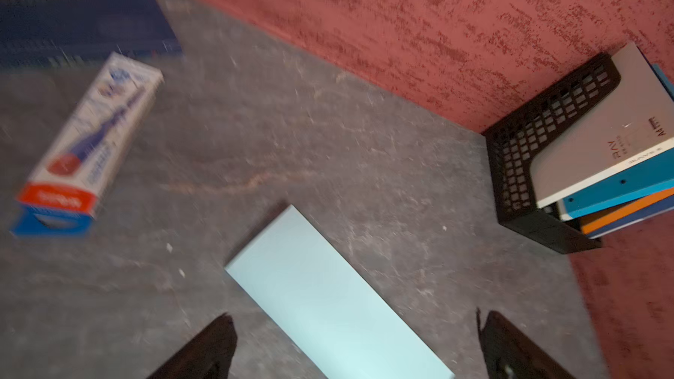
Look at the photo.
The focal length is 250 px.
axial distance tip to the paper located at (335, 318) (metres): 0.145
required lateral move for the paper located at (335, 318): left
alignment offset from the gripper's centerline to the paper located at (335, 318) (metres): left 0.027, down 0.192
